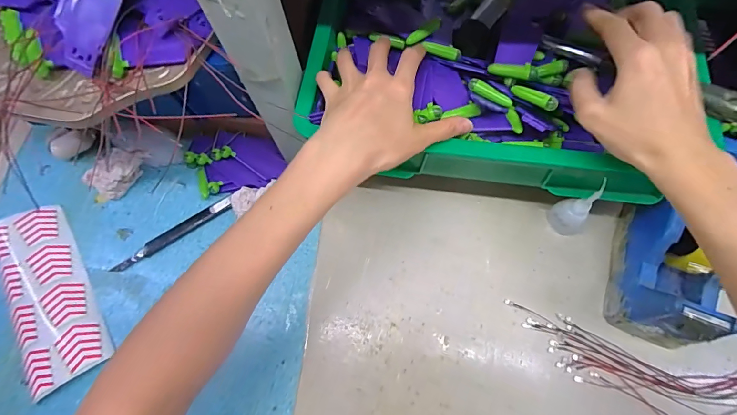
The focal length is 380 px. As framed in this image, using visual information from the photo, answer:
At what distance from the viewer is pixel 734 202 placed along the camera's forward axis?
0.234 m

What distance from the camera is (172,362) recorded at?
0.786 feet

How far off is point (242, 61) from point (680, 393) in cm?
51.2

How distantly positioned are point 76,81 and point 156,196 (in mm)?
177

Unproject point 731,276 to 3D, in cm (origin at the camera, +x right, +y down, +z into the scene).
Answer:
(23.0, 4.4, 23.9)

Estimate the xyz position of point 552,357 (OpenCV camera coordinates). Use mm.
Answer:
(190, 155, 392)

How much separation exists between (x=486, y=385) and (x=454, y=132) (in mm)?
260

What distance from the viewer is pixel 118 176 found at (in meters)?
0.447

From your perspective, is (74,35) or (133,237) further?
(133,237)

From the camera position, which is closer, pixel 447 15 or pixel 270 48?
pixel 270 48

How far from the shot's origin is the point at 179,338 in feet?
0.795

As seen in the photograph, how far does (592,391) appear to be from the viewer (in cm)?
37.9

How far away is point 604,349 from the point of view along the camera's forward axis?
1.284ft

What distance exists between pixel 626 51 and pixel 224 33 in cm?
28.8

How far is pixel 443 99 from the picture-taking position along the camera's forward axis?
0.356 meters

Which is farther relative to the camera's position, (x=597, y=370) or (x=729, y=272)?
(x=597, y=370)

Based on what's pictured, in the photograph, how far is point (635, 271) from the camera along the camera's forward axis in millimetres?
380

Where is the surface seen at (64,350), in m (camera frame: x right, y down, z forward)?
(-0.317, 0.149, 0.401)

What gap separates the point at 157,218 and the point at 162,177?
2.20 inches

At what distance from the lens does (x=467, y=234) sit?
0.449m

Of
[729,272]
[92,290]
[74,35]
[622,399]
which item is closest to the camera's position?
[729,272]

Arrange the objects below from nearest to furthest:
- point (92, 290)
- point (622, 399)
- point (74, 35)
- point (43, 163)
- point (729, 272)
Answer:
point (729, 272) < point (74, 35) < point (622, 399) < point (92, 290) < point (43, 163)

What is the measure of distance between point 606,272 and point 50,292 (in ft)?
2.015
